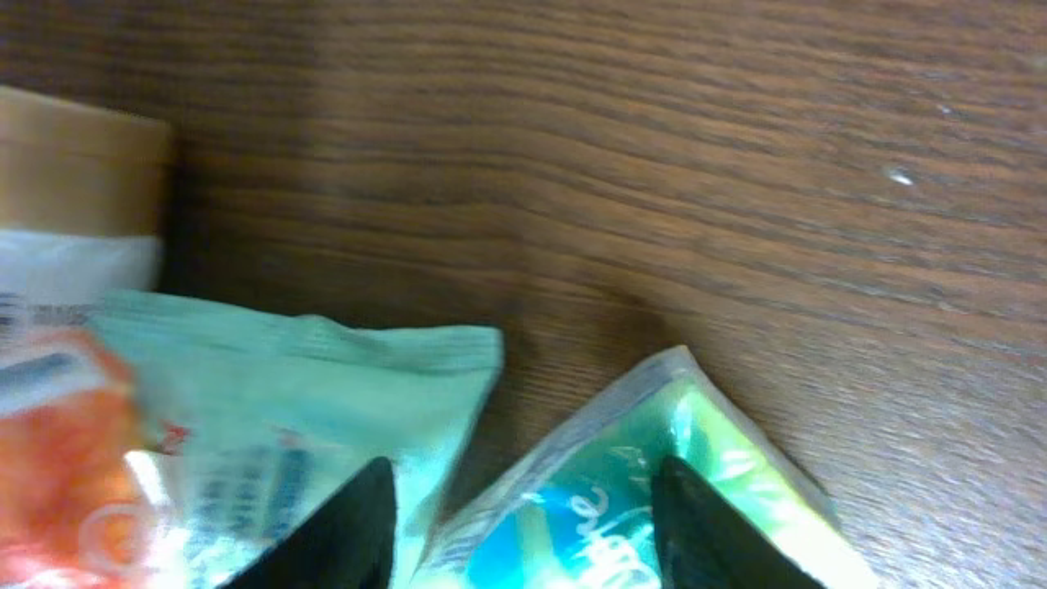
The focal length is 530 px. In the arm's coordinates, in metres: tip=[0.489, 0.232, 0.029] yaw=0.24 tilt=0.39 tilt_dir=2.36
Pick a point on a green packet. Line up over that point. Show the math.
Green packet: pixel (571, 508)
Spot straight below the gripper: (525, 471)
Gap right in the picture ≈ 0.010 m
Gap up in the picture ≈ -0.006 m
Picture right, in the arm's axes = (cos(yaw), sin(yaw)) = (cos(0.24), sin(0.24)) = (0.971, 0.238)
Picture up, in the arm's axes = (-sin(yaw), cos(yaw)) = (-0.238, 0.971)
Move = gap right * picture right + gap up * picture up = 0.010 * (0.971, 0.238) + (-0.006) * (-0.238, 0.971) = (0.011, -0.003) m
New position = tip + move = (0.489, 0.232) + (0.011, -0.003) = (0.500, 0.229) m
Distance to move = sqrt(0.011^2 + (-0.003)^2) = 0.011 m
Lined up before moving (within 0.02 m)? 0.011 < 0.02, so yes
